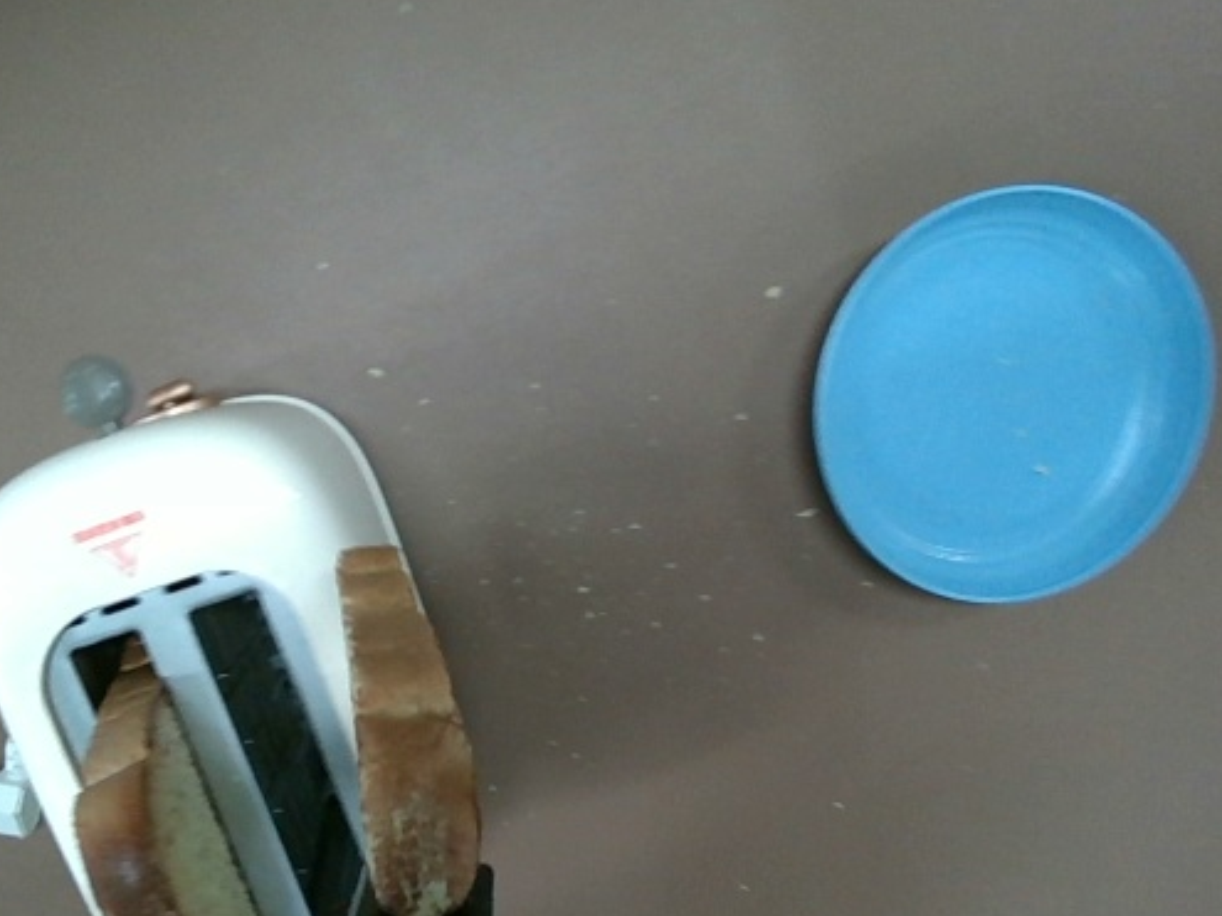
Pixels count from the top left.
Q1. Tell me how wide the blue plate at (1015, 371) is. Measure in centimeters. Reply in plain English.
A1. The breadth of the blue plate at (1015, 371) is about 19.6 cm.

